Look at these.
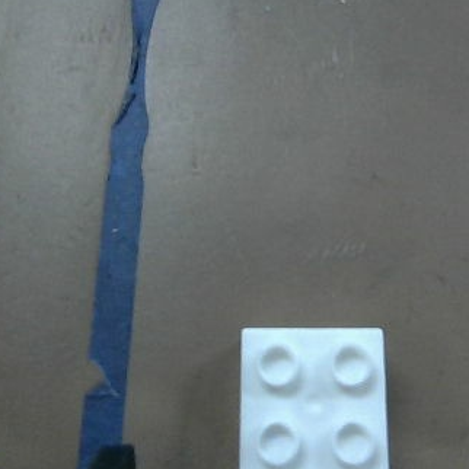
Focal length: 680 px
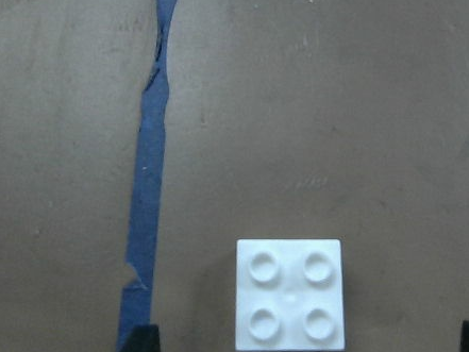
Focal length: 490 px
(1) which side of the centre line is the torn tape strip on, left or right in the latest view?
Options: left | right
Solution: left
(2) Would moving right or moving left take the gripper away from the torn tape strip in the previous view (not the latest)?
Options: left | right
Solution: right
